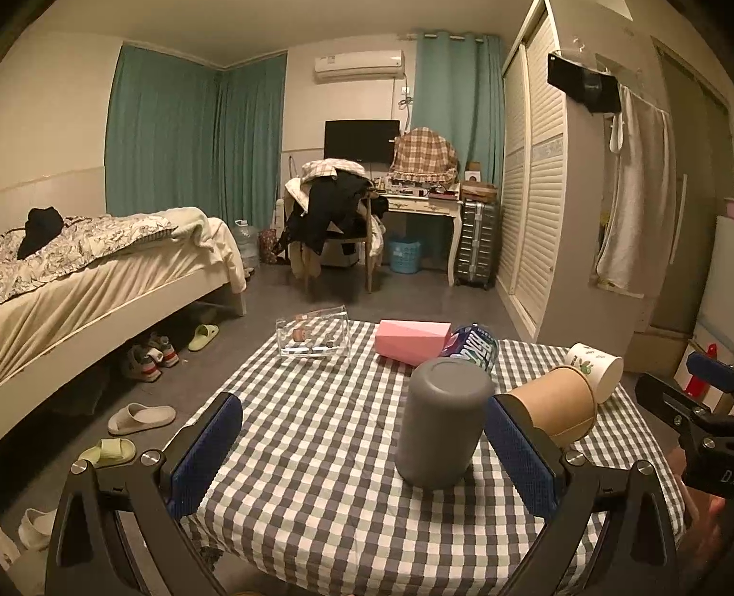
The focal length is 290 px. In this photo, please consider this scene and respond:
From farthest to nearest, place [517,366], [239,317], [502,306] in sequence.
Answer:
[502,306] → [239,317] → [517,366]

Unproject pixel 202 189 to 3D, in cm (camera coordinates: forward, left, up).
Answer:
(291.1, 192.7, 130.0)

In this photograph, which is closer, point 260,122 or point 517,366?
point 517,366

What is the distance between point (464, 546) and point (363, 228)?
6.235ft

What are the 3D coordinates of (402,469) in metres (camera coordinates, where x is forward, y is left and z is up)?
(0.220, -0.031, -0.146)

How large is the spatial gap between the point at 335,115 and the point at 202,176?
66.89 inches

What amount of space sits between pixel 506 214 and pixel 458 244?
0.521 metres

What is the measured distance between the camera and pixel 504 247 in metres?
2.228

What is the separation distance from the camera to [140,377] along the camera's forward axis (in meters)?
0.968

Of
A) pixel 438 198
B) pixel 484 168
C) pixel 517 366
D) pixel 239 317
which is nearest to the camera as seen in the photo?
pixel 517 366

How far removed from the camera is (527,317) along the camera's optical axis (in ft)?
5.076

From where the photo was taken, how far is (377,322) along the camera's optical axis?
1.708 m

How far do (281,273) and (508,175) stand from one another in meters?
2.125

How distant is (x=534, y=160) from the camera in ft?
5.063

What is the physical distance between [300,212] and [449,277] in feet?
4.285

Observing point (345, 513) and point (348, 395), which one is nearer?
point (345, 513)

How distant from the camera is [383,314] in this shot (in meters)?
1.795

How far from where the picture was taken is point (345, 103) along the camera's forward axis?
8.101 feet

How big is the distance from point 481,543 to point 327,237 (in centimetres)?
185.6

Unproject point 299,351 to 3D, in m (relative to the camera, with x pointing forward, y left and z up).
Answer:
(0.370, 0.088, -0.069)

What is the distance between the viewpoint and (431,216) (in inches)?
99.86

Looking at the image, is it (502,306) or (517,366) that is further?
(502,306)

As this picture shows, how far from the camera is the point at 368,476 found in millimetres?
218
